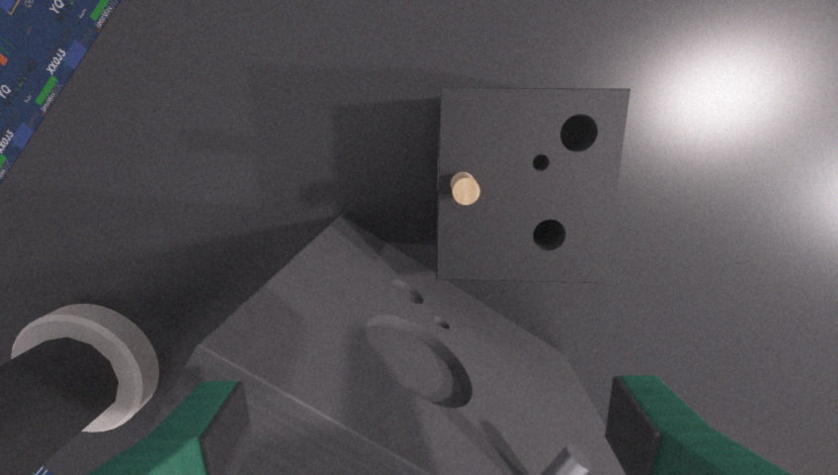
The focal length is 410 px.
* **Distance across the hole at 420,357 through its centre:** 49 millimeters
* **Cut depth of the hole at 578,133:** 16 millimeters
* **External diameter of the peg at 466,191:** 11 millimeters
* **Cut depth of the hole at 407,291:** 4 millimeters
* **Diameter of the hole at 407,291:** 20 millimeters
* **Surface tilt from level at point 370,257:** 90 degrees
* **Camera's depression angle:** 75 degrees
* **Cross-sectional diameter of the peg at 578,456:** 9 millimeters
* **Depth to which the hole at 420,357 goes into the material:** 6 millimeters
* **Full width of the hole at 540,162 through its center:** 8 millimeters
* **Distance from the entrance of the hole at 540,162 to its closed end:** 9 millimeters
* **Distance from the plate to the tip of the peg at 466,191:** 23 millimeters
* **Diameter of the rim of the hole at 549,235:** 15 millimeters
